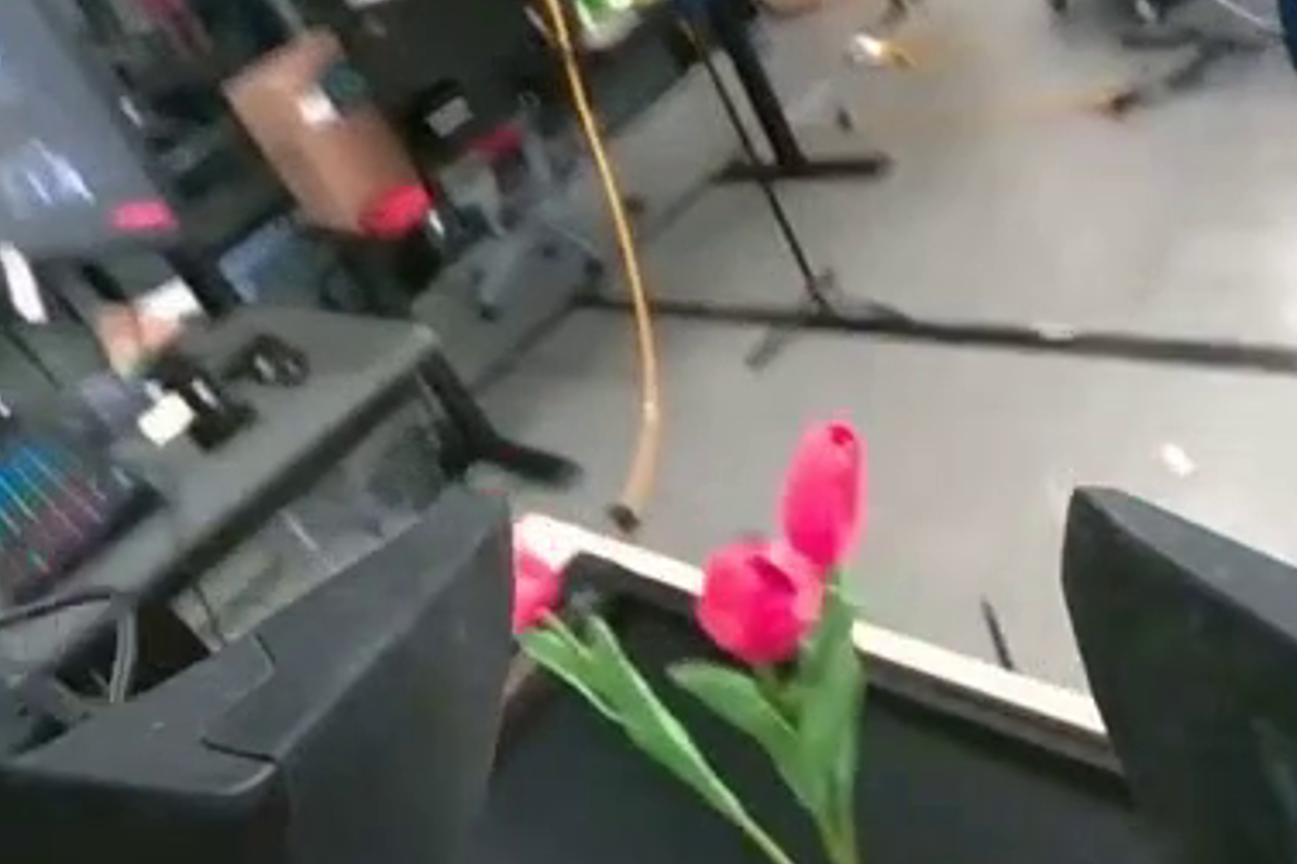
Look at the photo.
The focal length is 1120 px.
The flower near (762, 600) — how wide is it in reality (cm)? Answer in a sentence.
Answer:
I'd estimate 3.4 centimeters.
